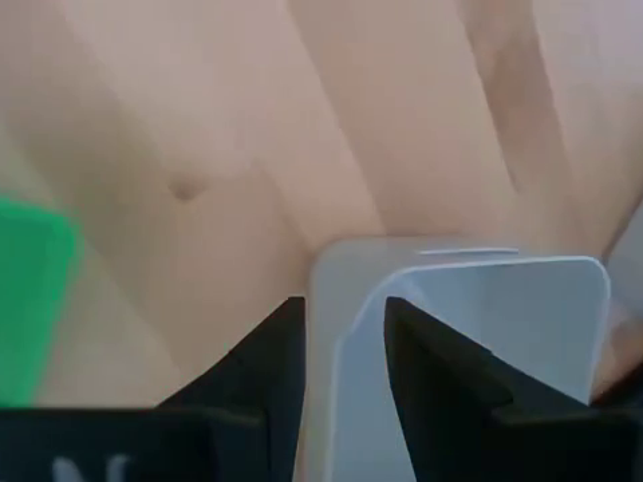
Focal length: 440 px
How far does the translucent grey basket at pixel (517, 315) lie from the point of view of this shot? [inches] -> The translucent grey basket at pixel (517, 315) sits about 9.9 in away.
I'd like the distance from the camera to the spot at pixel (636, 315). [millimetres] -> It's 368 mm away.
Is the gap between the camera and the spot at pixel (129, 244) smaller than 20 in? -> yes
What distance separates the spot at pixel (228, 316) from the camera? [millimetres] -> The depth is 242 mm.
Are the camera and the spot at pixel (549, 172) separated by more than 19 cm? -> yes
